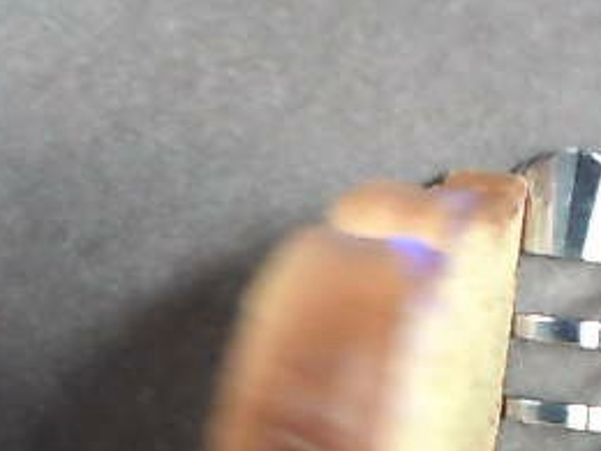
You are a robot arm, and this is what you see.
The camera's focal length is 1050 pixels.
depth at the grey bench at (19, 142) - 25.5 cm
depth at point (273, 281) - 9.7 cm
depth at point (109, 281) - 25.3 cm
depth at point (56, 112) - 25.3 cm
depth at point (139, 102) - 24.8 cm
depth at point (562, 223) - 22.7 cm
